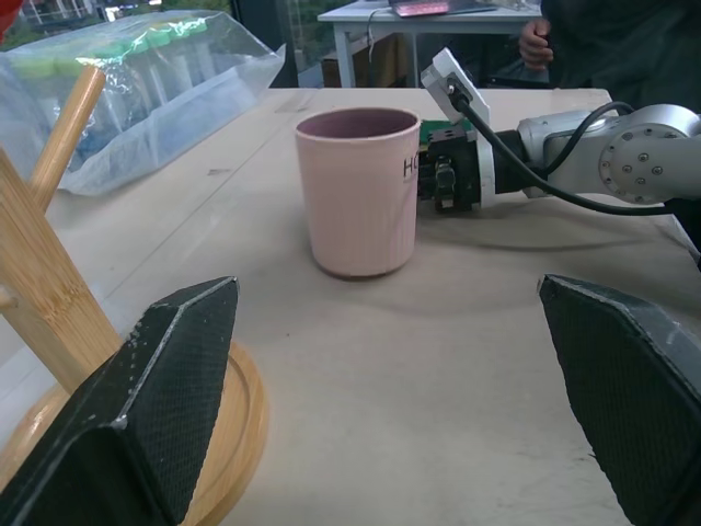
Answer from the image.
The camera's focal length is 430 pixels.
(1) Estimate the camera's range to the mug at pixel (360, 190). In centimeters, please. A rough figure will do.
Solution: Around 26 cm.
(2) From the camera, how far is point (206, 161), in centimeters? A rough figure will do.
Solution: The camera is 50 cm from point (206, 161).
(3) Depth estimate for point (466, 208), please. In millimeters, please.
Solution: Its depth is about 345 mm.
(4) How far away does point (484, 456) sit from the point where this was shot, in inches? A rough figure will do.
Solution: The depth is 8 in.
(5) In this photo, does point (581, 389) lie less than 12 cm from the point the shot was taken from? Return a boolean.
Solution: true
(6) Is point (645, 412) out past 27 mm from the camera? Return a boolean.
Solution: true
